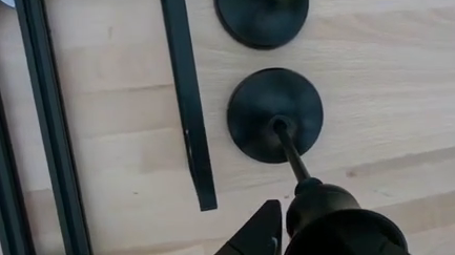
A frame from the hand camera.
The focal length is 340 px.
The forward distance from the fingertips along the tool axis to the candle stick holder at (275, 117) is 135 millimeters.
